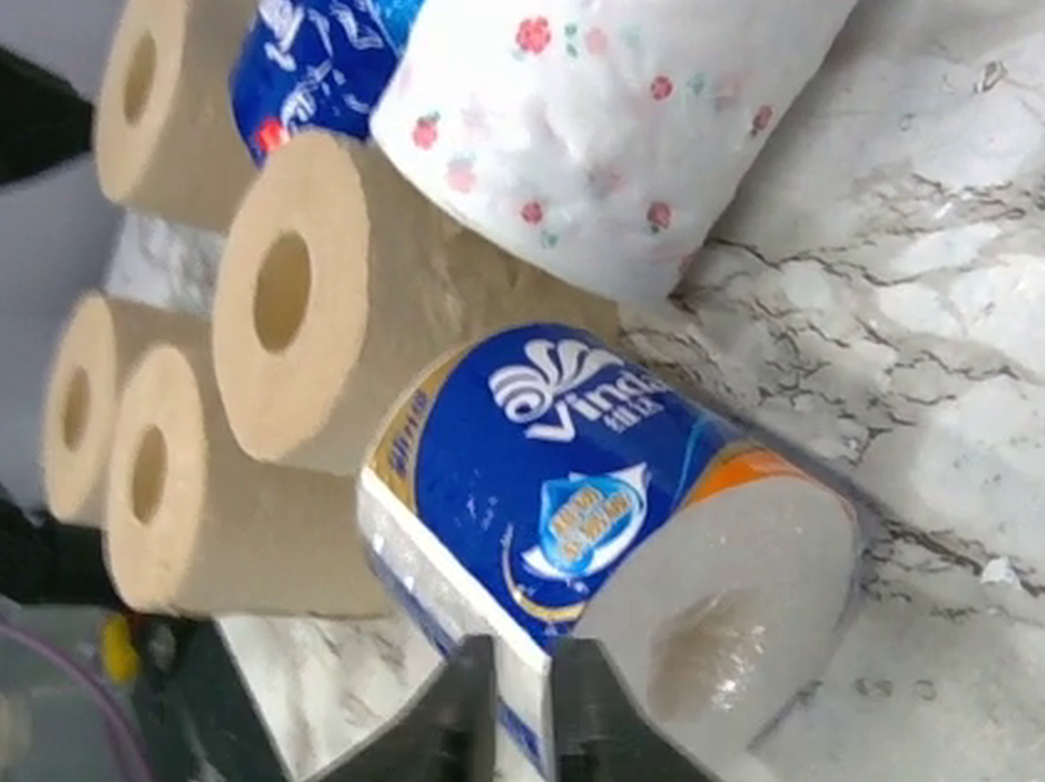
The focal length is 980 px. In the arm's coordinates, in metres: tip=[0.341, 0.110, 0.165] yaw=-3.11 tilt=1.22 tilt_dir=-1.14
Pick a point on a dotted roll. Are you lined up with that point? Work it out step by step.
Dotted roll: pixel (617, 82)
Where the gripper would land if it went straight down: (961, 664)
Error right in the picture: about -0.042 m
Error up in the picture: about 0.149 m
Picture right, in the arm's axes = (cos(yaw), sin(yaw)) = (cos(-3.11), sin(-3.11)) = (-1.000, -0.032)
Picture up, in the arm's axes = (-sin(yaw), cos(yaw)) = (0.032, -1.000)
Move = error right * picture right + error up * picture up = -0.042 * (-1.000, -0.032) + 0.149 * (0.032, -1.000) = (0.047, -0.148) m
Target = tip + move = (0.341, 0.110) + (0.047, -0.148) = (0.388, -0.038) m
Distance to move = sqrt(0.047^2 + (-0.148)^2) = 0.155 m
Lined up (within 0.02 m)? 0.155 >= 0.02, so no
